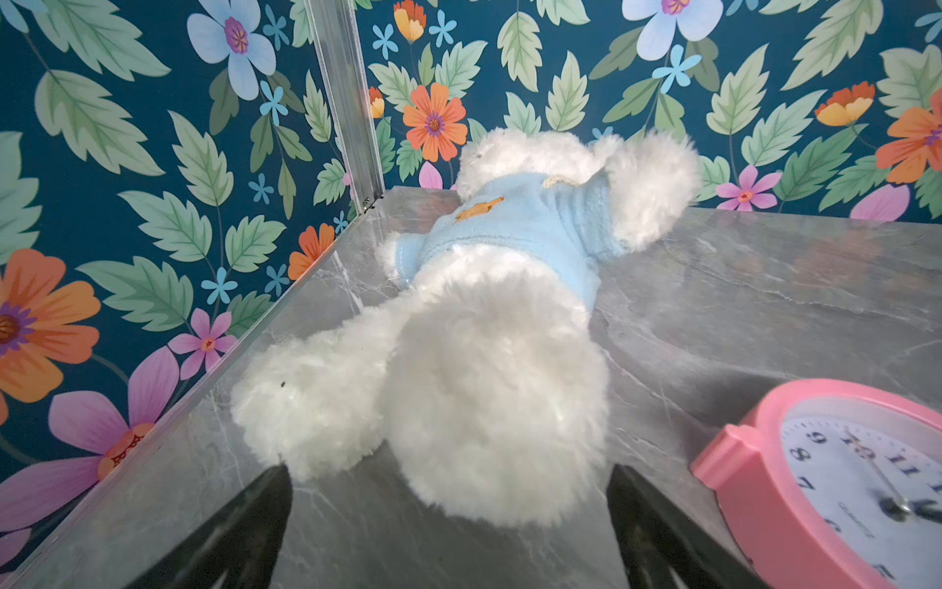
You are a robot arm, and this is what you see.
[INFO] the pink alarm clock fingertip range: 15.7 cm
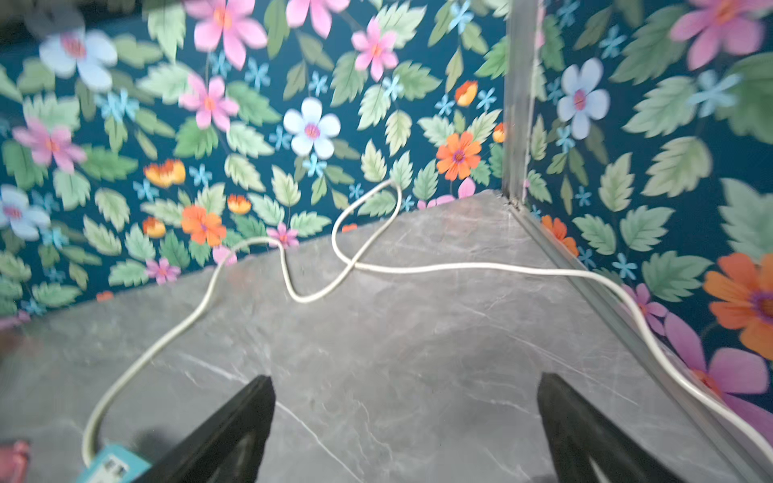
[INFO] the blue power strip fingertip range: 34.3 cm
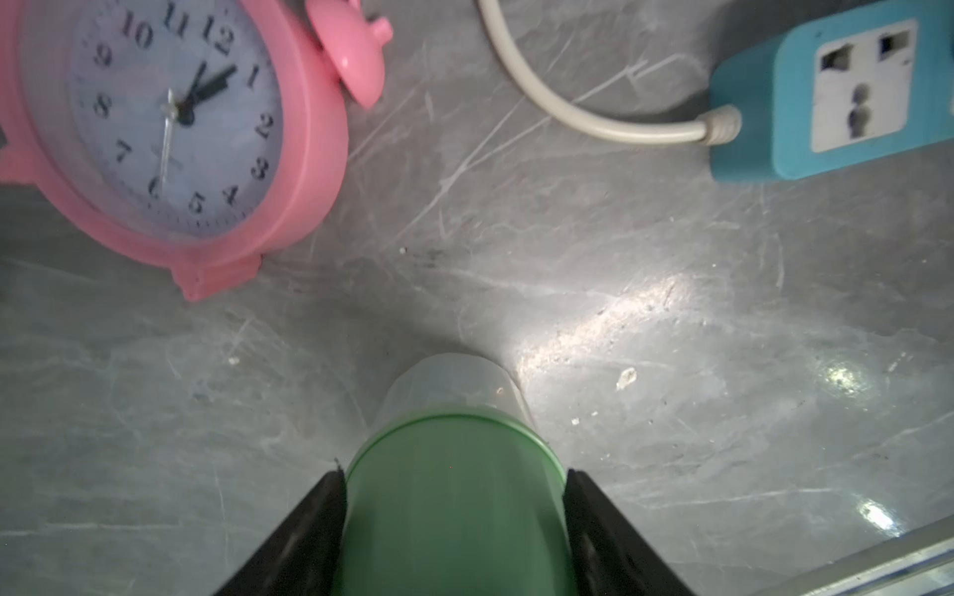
[INFO] the teal power strip fingertip range: 19.0 cm
